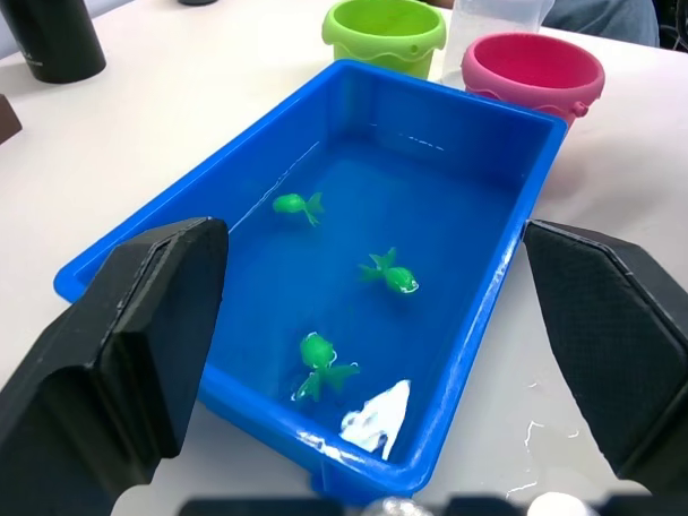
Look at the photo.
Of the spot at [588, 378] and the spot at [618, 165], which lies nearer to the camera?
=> The spot at [588, 378]
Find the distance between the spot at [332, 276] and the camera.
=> 294 millimetres
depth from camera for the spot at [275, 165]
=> 330 millimetres
